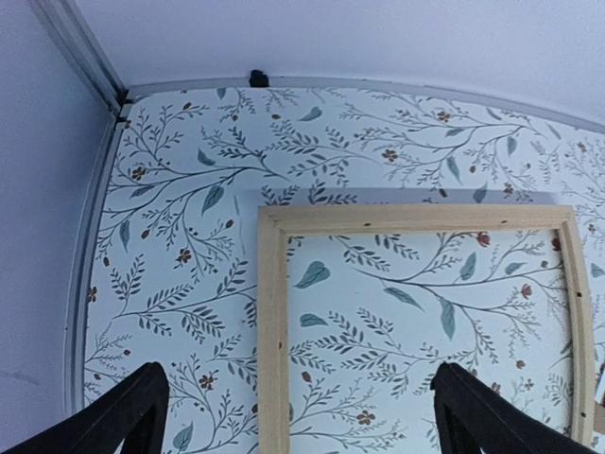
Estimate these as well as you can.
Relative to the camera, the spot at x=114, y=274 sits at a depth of 27 centimeters.
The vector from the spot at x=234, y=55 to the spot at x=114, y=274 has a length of 27 centimeters.
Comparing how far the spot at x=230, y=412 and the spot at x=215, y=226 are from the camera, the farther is the spot at x=215, y=226.
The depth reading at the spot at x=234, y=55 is 33 centimeters.
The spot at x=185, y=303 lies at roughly 27 centimeters from the camera.
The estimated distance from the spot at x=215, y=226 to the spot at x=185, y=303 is 7 centimeters.
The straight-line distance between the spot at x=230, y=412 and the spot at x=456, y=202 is 29 centimeters.
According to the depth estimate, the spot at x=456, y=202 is 30 centimeters from the camera.
